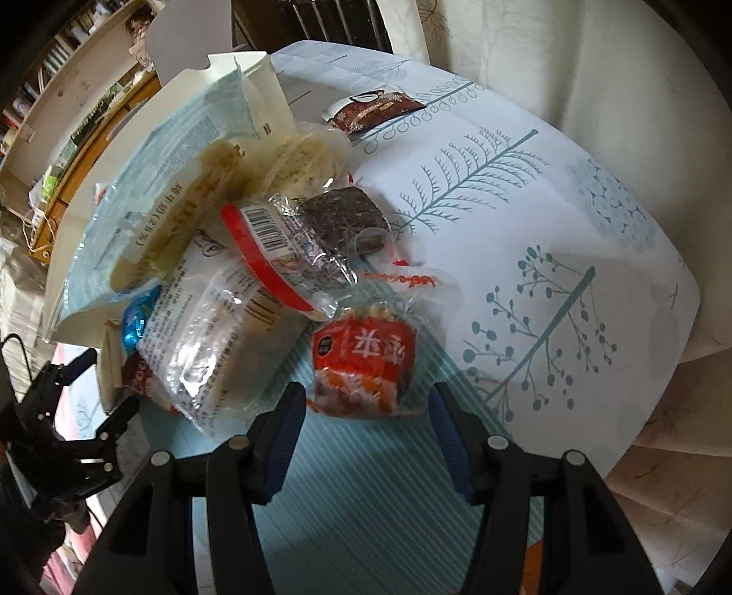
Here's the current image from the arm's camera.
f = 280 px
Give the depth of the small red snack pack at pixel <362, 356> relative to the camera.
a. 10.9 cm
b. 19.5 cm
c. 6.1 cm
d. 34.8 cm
a

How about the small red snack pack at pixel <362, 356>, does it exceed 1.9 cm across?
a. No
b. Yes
b

